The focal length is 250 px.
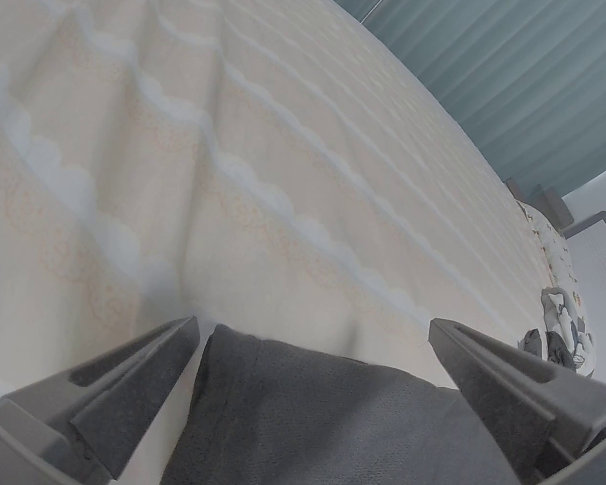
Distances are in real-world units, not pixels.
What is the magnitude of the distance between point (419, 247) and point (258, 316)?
16.7cm

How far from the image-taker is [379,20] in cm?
89.5

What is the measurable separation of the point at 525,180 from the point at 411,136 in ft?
5.073

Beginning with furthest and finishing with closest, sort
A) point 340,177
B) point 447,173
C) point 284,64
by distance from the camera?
point 447,173 > point 284,64 > point 340,177

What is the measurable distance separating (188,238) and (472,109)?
152.4cm

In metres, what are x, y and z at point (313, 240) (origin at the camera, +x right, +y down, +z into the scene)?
(0.006, -0.001, 0.147)

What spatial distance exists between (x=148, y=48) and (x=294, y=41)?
208mm

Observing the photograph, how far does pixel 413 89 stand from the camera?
0.572 meters

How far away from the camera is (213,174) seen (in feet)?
0.396

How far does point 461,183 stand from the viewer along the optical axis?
41.1 centimetres

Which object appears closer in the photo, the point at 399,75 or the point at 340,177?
the point at 340,177

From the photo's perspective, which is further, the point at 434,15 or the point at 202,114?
the point at 434,15

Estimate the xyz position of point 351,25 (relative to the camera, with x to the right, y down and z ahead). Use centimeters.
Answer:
(13.6, -61.2, 54.5)

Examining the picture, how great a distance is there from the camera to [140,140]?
10.3cm

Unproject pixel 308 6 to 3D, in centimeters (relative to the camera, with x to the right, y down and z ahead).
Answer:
(0.8, -51.3, 40.3)

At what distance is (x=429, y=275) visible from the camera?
0.687ft

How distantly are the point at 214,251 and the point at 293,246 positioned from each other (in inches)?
1.72

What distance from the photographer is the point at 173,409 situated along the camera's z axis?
7.8cm

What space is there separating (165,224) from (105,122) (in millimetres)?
60

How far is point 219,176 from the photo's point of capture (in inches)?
4.87

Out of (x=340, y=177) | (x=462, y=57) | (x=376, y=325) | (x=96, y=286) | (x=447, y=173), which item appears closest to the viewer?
(x=96, y=286)

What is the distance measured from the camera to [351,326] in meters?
0.139

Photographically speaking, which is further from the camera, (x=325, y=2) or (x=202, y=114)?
(x=325, y=2)
